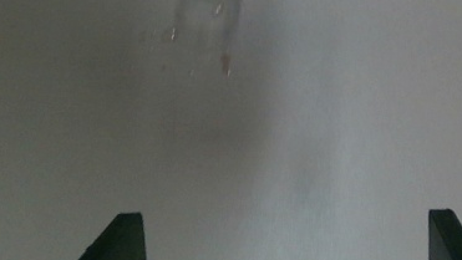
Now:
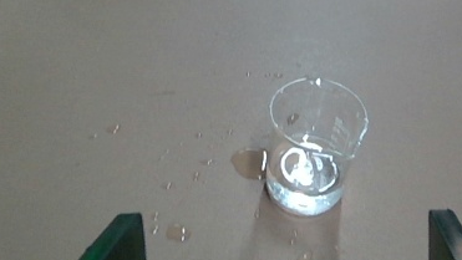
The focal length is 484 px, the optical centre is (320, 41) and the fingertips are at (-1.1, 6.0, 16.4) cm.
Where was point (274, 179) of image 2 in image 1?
out of view
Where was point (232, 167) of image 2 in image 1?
out of view
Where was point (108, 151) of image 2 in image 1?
out of view
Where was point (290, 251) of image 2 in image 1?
[209, 3]
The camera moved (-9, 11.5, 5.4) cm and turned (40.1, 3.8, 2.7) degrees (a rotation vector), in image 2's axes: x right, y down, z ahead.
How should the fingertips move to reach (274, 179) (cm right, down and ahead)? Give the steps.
In image 1: out of view, so can't triangulate
Estimated depth ≈ 27.1 cm
Right of the camera = (x − centre x) × depth / focal length = (274 − 320) × 27.1 / 484 = -2.6 cm
Down from the camera = (y − centre y) × depth / focal length = (179 − 41) × 27.1 / 484 = 7.7 cm
Offset = (right, down, depth) − fingertips = (-2.6, 7.7, 27.1) − (-1.1, 6.0, 16.4) = (-1.5, 1.7, 10.7) cm
Would closing now pinch that exact spot? no
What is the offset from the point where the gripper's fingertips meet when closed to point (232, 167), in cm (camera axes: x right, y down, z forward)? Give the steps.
In image 1: out of view, so can't triangulate
Estimated depth ≈ 28.3 cm
Right of the camera = (x − centre x) × depth / focal length = (232 − 320) × 28.3 / 484 = -5.1 cm
Down from the camera = (y − centre y) × depth / focal length = (167 − 41) × 28.3 / 484 = 7.4 cm
Offset = (right, down, depth) − fingertips = (-5.1, 7.4, 28.3) − (-1.1, 6.0, 16.4) = (-4.0, 1.4, 11.9) cm
Would closing now pinch that exact spot? no
